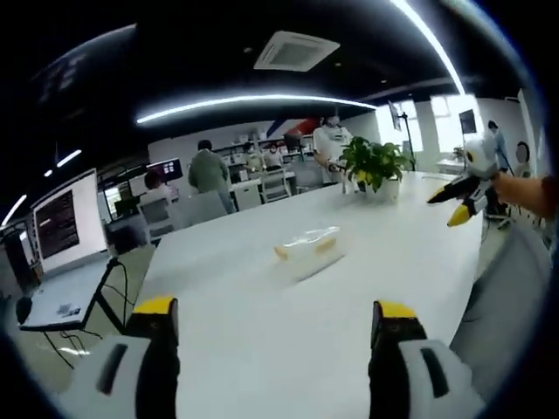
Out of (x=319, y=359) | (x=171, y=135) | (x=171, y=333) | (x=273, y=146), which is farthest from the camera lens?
(x=273, y=146)

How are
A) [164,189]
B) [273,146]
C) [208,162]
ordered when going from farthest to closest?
[273,146] → [208,162] → [164,189]

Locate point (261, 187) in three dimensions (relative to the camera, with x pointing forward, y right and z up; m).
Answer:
(3.239, -0.248, 0.526)

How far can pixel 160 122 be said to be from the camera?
405.2cm

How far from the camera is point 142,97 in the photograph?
229.7 cm

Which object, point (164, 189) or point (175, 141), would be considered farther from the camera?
point (175, 141)

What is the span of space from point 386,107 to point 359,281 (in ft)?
22.693

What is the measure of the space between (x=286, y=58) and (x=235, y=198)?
247.3 cm

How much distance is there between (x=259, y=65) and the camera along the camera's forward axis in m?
2.132

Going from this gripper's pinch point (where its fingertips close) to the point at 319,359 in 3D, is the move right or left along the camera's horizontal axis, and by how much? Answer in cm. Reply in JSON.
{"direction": "right", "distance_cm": 6.5}

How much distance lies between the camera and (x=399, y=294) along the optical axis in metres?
0.270

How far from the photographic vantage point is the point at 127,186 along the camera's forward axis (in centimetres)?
432.7

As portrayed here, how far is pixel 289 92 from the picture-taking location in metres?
4.015

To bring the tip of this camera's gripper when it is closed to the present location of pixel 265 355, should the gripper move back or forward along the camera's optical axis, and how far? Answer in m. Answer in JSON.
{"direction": "forward", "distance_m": 0.100}

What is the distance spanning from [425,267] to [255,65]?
3.078m

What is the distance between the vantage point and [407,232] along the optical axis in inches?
18.73

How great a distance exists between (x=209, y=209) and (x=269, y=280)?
1.128 meters

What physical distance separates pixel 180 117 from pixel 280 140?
137.49 inches

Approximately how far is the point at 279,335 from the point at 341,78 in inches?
191.72

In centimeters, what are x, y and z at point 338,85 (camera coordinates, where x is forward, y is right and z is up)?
(364.6, 162.3, 339.9)

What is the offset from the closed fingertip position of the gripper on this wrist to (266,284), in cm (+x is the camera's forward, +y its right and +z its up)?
(28.8, -1.8, -10.7)

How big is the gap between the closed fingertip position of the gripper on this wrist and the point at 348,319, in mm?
223

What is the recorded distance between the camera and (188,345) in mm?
249

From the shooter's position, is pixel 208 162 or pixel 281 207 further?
pixel 208 162

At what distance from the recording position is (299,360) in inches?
8.08

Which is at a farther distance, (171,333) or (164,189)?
(164,189)

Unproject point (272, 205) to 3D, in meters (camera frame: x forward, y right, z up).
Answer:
(1.181, -0.017, 0.072)
